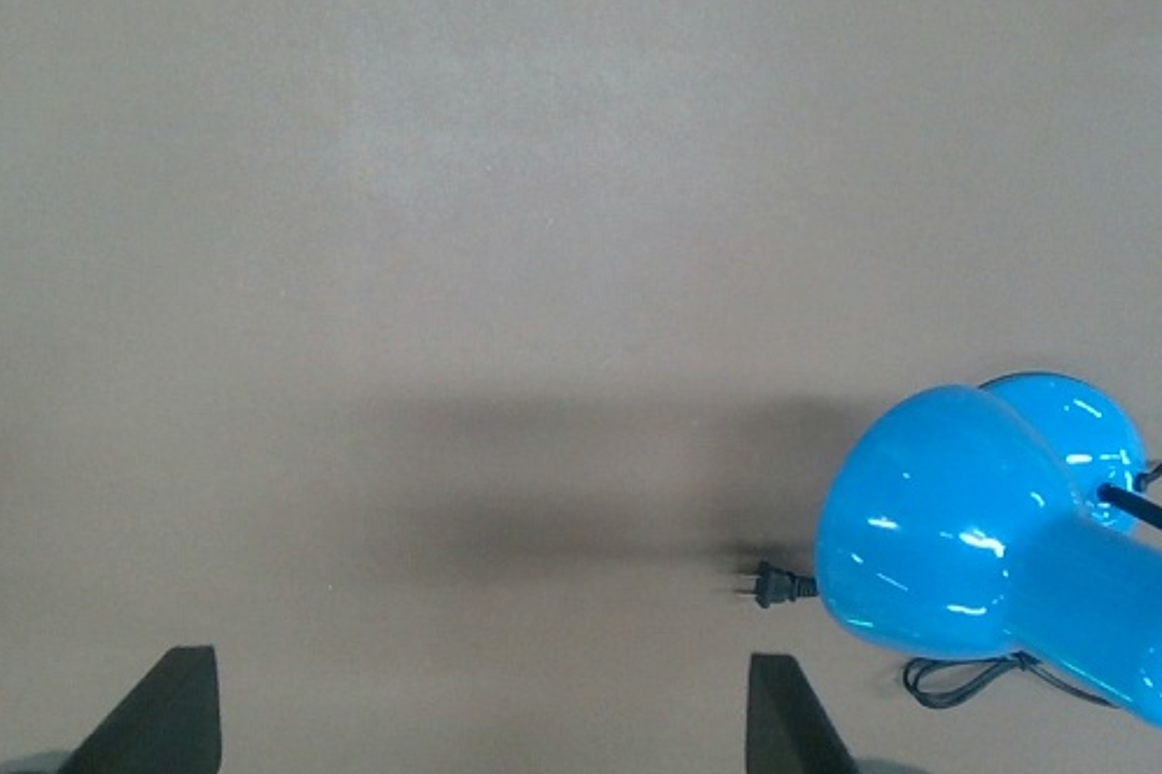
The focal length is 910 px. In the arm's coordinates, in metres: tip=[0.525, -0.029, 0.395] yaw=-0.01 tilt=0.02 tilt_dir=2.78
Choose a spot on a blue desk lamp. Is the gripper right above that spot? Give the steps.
Blue desk lamp: pixel (983, 507)
Spot straight below the gripper: (541, 371)
Offset right in the image ≈ 0.168 m
Offset up in the image ≈ -0.021 m
Image right, in the arm's axes = (cos(yaw), sin(yaw)) = (cos(-0.01), sin(-0.01)) = (1.000, -0.010)
Image up, in the arm's axes = (-sin(yaw), cos(yaw)) = (0.010, 1.000)
Move = offset right × image right + offset up × image up = 0.168 × (1.000, -0.010) + (-0.021) × (0.010, 1.000) = (0.168, -0.023) m
Goal = tip + move = (0.525, -0.029) + (0.168, -0.023) = (0.693, -0.052) m
Length of the move = √(0.168² + (-0.023)²) = 0.170 m
Lined up (within 0.02 m)? 0.170 ≥ 0.02, so no
